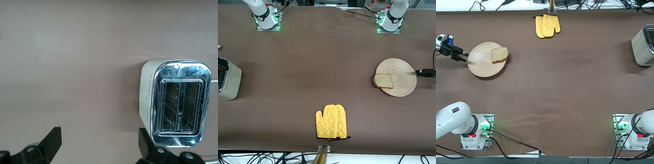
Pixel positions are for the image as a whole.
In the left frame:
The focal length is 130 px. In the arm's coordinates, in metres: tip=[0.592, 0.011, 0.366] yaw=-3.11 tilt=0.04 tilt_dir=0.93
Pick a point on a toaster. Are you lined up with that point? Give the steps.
Toaster: pixel (177, 102)
Where the gripper would land: (108, 83)
Offset right in the picture ≈ 0.188 m
Offset up in the picture ≈ -0.026 m
Picture right, in the arm's axes = (cos(yaw), sin(yaw)) = (cos(-3.11), sin(-3.11)) = (-1.000, -0.032)
Picture up, in the arm's axes = (-sin(yaw), cos(yaw)) = (0.032, -1.000)
Move = offset right × picture right + offset up × picture up = 0.188 × (-1.000, -0.032) + (-0.026) × (0.032, -1.000) = (-0.189, 0.020) m
New position = tip + move = (0.592, 0.011) + (-0.189, 0.020) = (0.403, 0.031) m
Distance to move = √((-0.189)² + 0.020²) = 0.190 m
Lined up (within 0.02 m)? 0.190 ≥ 0.02, so no
